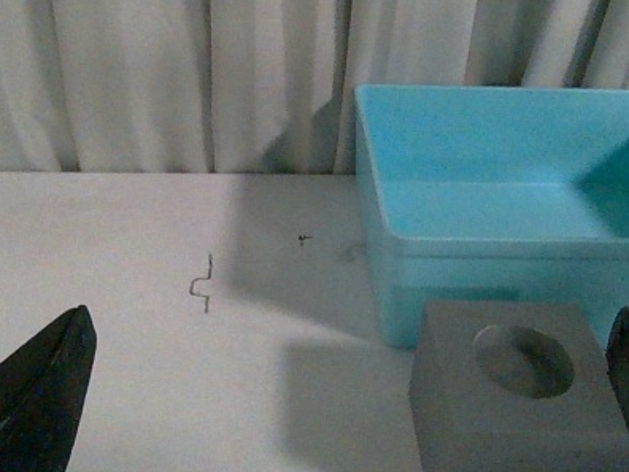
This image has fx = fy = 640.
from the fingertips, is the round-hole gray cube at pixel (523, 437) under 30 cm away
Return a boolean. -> true
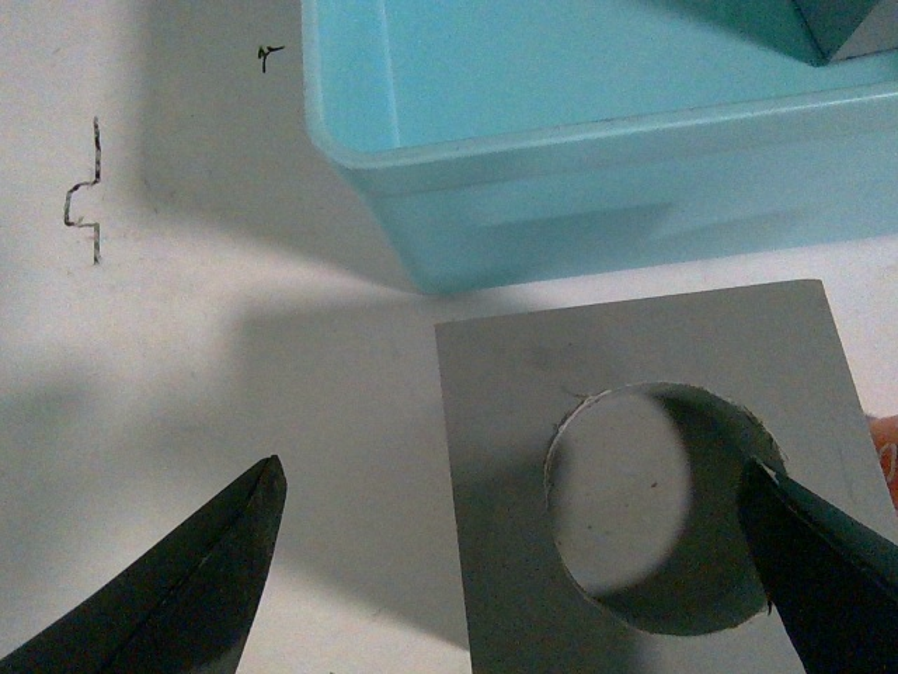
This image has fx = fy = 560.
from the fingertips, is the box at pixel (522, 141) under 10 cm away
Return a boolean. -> true
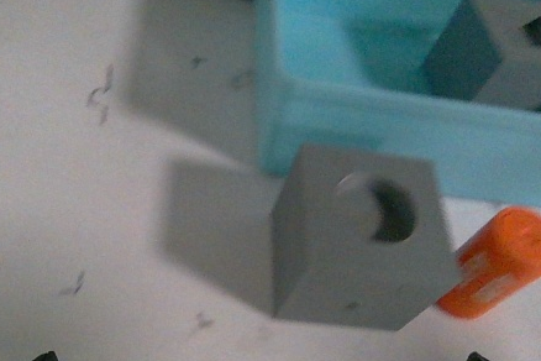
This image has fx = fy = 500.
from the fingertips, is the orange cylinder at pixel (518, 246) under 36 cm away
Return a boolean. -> true
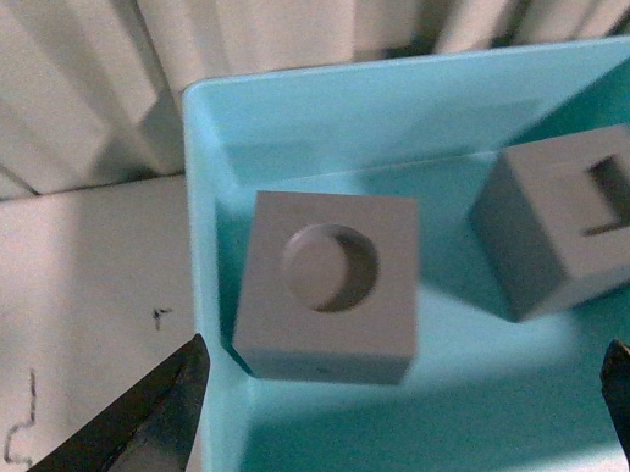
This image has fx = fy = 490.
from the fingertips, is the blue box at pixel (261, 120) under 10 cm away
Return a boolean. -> false
